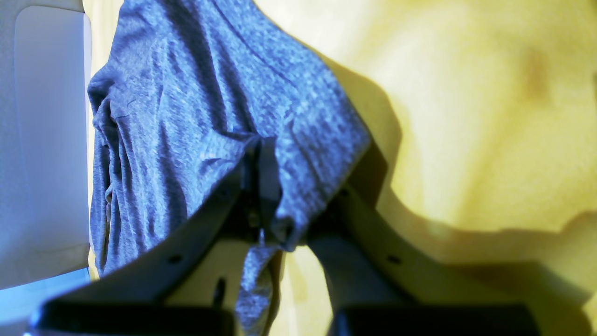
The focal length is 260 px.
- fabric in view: Yes.
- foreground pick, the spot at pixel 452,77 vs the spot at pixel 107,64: The spot at pixel 452,77.
